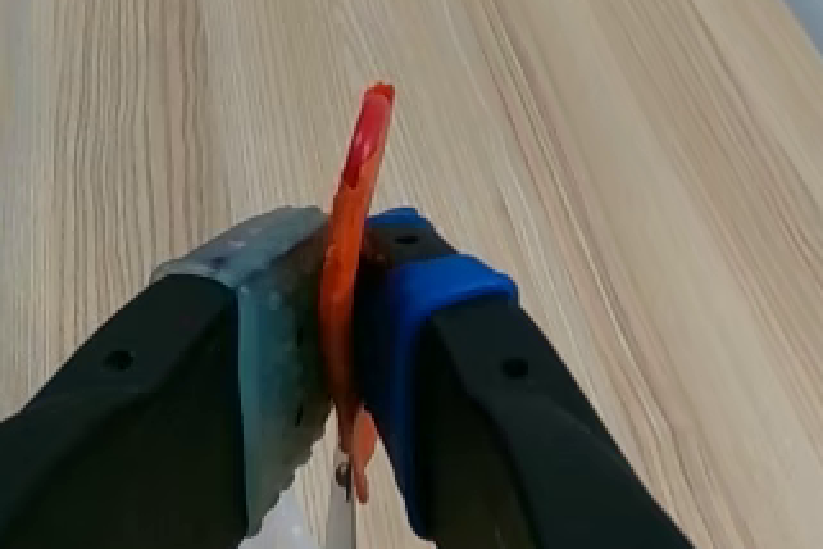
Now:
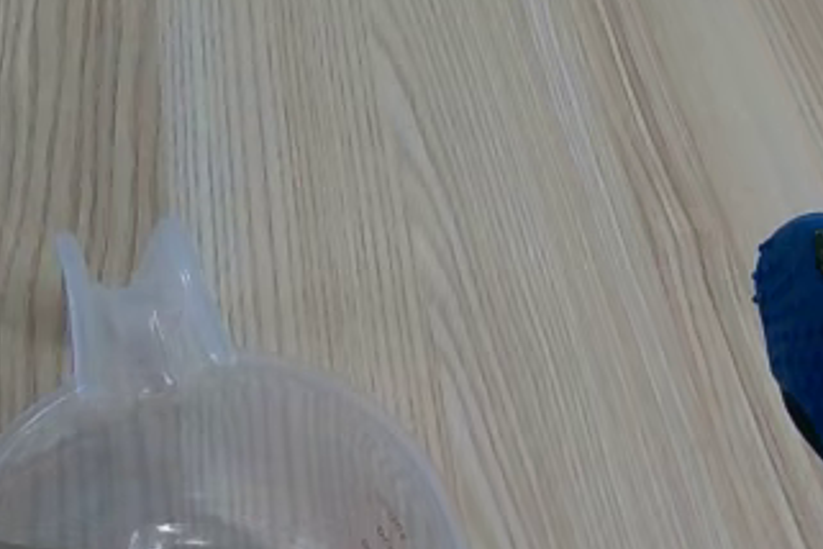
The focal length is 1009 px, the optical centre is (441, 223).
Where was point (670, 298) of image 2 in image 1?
[655, 487]
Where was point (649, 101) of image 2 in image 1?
[629, 322]
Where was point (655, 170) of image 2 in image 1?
[636, 380]
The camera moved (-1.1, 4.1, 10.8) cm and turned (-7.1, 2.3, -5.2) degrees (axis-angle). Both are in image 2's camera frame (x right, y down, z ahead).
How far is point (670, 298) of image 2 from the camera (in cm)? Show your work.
Match in image 1: (655, 487)
Lens distortion: small
With the camera's turn undone = (655, 487) rotated by (7.1, -2.3, 5.2) degrees = (590, 371)
Shift in x = 590 - 670 = -80 px
Pixels from centre = 590 - 441 = 149 px
Depth = (focal length * move right - pixels from centre * move ahead) / shift = (1009 * (-1.1) - 149 * 10.8) / (-80) = (-1109.9 - 1609.2) / (-80) = -2719.1 / (-80) = 34.0 cm
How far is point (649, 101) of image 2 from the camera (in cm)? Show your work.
Match in image 1: (629, 322)
Lens distortion: small
With the camera's turn undone = (629, 322) rotated by (7.1, -2.3, 5.2) degrees = (583, 211)
Shift in y = 211 - 101 = 110 px
Pixels from centre = 211 - 223 = -12 px
Depth = (focal length * move down - pixels from centre * move ahead) / shift = (1009 * 4.1 - (-12) * 10.8) / 110 = (4136.9 - (-129.6)) / 110 = 4266.5 / 110 = 38.8 cm
